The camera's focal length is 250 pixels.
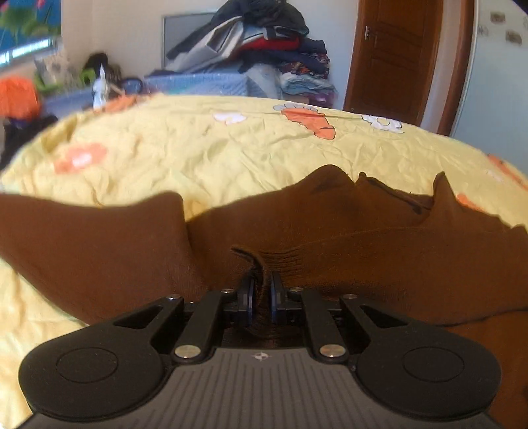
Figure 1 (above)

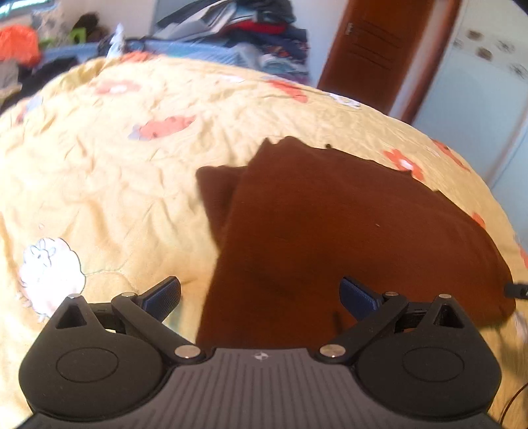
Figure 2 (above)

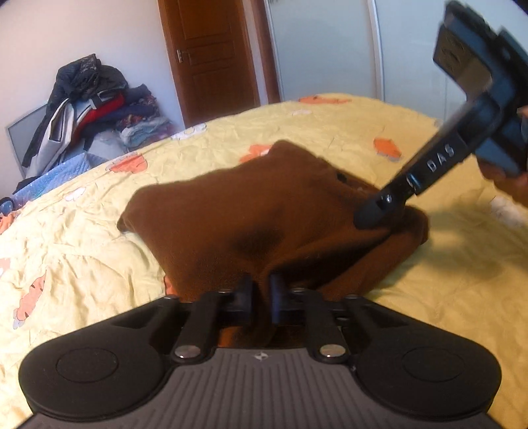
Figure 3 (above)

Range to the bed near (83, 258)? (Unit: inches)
10.3 inches
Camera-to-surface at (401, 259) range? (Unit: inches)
6.5 inches
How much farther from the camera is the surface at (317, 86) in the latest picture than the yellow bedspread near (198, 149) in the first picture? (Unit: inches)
36.4 inches
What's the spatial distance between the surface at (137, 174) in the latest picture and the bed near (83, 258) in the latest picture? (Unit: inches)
9.4 inches
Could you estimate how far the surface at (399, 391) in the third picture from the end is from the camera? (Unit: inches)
1.6 inches
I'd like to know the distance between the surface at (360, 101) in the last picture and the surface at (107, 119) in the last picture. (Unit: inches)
70.8 inches
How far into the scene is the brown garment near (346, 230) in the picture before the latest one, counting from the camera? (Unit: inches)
8.5 inches
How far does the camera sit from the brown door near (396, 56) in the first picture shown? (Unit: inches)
69.5 inches
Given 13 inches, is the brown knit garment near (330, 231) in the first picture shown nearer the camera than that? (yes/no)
Yes
